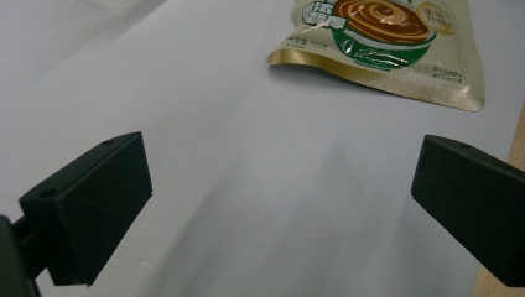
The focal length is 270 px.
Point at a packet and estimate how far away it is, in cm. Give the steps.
Position in the image: (394, 45)
Edge pixels: (293, 18), (478, 58)
Size in pixels = sqrt((478 - 293)**2 + (58 - 18)**2) = 189 px
Actual size ~ 12.0 cm
Distance = focal length * actual size / size in pixels = 270 * 12.0 / 189 = 17.1 cm
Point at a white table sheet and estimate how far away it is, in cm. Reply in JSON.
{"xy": [281, 215], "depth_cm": 12.6}
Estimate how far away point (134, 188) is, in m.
0.073
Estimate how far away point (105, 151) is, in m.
0.065
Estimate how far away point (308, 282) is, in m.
0.113
